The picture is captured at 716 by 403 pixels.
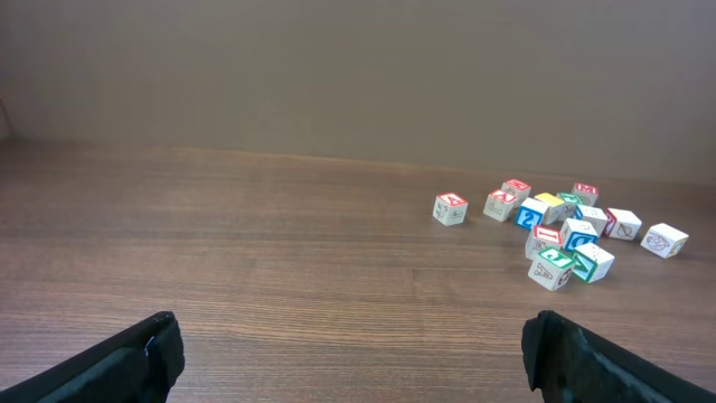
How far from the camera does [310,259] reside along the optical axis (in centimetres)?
38.9

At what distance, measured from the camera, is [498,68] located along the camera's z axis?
559 millimetres

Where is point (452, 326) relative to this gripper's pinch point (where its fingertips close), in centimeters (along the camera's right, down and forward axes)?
(8.5, 7.8, 23.0)

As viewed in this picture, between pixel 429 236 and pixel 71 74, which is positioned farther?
pixel 71 74

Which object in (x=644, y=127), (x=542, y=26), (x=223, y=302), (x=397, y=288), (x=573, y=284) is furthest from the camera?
(x=644, y=127)

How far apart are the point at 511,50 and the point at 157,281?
559mm

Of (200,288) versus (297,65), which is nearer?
(200,288)

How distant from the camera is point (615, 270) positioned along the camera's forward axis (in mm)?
418

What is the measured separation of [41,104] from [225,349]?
575 mm

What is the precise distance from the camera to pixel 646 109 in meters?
0.59

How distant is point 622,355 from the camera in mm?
69

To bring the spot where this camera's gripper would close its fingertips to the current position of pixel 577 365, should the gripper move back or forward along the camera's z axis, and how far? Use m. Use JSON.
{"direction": "back", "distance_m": 0.017}

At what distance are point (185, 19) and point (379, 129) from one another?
33.1cm

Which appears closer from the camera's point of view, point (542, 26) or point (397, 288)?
point (397, 288)

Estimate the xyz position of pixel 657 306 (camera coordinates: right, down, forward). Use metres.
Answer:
(0.308, 0.107, 0.371)

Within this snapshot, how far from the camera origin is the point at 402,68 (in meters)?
0.56

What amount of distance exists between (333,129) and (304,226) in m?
0.23

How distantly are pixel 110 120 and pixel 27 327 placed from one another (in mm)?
418

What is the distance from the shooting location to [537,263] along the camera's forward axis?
0.38 m

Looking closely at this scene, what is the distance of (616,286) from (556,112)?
31.7 cm

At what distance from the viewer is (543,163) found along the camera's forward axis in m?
0.64

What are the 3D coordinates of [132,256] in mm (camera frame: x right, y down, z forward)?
(-230, 55, 367)

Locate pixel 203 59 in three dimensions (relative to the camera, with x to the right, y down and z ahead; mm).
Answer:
(-237, -217, 550)

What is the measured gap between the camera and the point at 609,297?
1.235ft

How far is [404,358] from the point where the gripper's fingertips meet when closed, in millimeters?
221

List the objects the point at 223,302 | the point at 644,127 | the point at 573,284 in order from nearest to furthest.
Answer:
the point at 223,302 < the point at 573,284 < the point at 644,127

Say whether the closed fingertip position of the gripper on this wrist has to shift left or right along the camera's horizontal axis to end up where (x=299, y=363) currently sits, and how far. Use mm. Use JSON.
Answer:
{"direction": "left", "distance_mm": 45}
